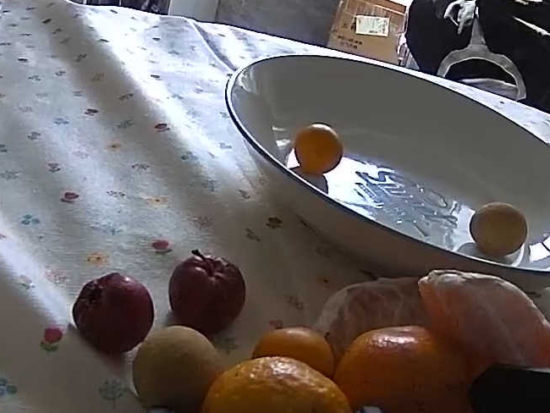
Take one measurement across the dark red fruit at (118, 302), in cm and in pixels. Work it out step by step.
Actual span ≈ 2.4 cm
Opposite edges: (96, 349), (131, 277)
Span in pixels = √((131 - 96)² + (349 - 277)²) = 80 px
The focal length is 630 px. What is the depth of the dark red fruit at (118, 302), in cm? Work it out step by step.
Distance = focal length · actual span / span in pixels = 630 · 2.4 / 80 = 18.9 cm
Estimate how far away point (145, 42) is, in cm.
42.4
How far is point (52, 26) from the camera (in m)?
0.404
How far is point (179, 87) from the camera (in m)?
0.365
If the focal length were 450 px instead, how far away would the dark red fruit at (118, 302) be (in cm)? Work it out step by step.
Distance = focal length · actual span / span in pixels = 450 · 2.4 / 80 = 13.5 cm
